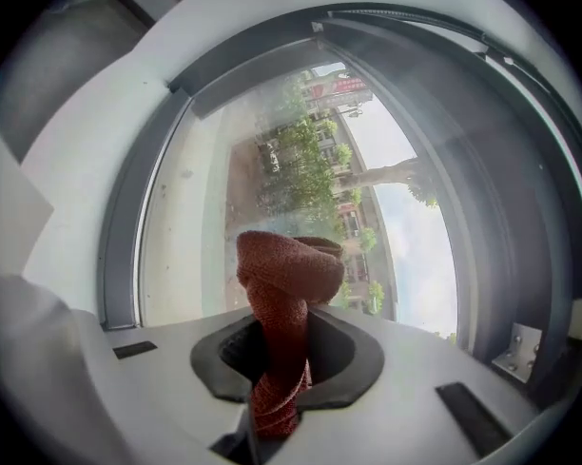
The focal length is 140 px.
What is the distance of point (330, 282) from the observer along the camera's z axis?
87 mm

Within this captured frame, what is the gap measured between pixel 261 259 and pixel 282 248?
14 millimetres

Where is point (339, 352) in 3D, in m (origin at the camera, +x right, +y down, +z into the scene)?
(0.025, 0.063, 0.061)

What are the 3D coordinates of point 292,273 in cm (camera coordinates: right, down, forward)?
(0.1, 2.3, 8.0)

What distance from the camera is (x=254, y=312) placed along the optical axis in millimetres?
80

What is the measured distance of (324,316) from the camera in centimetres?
7.6

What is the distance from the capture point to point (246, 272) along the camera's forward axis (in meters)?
0.082

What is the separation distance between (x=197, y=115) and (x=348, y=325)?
0.913 m

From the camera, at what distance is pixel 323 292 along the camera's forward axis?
3.41 inches

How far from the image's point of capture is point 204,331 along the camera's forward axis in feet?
0.192

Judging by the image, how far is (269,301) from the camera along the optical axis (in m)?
0.077

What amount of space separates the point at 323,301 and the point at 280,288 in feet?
0.108

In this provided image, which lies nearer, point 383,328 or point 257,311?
point 383,328

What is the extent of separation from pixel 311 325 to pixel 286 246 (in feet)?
0.170

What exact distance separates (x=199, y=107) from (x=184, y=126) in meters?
0.173

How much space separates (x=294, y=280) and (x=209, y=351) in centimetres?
5.4

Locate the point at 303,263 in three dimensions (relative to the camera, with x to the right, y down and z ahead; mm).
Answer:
(7, 18, 83)

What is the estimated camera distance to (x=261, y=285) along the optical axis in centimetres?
7.9

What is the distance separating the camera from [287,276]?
79mm
